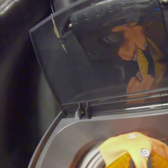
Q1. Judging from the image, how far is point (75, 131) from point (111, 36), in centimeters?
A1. 19.1 centimeters

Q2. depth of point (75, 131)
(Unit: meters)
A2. 0.232 meters

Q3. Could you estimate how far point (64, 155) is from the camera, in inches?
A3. 8.3 inches

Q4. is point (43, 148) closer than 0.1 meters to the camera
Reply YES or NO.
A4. NO

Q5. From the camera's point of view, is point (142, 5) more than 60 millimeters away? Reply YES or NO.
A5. YES

